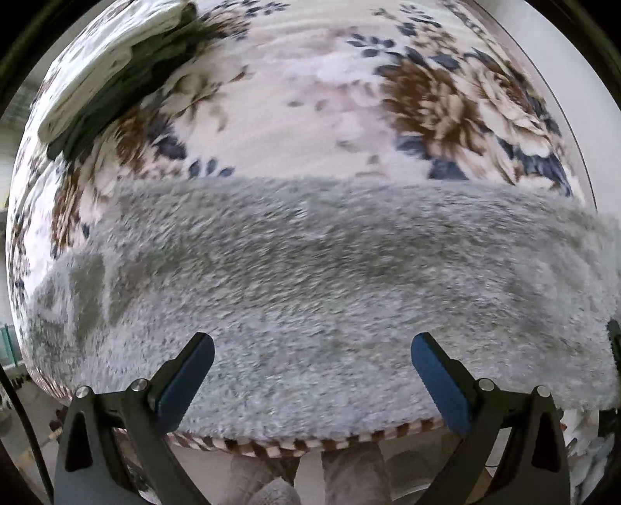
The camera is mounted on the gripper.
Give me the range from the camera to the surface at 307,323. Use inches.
Roughly 8 in.
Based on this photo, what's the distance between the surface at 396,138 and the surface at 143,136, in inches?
I get 13 in.
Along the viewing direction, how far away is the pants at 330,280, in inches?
About 7 in from the camera.
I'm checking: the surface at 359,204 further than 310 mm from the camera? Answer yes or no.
no
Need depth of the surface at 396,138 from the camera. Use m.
The camera is 0.21 m from the surface at 396,138.
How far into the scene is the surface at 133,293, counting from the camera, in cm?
Roughly 20 cm from the viewpoint.
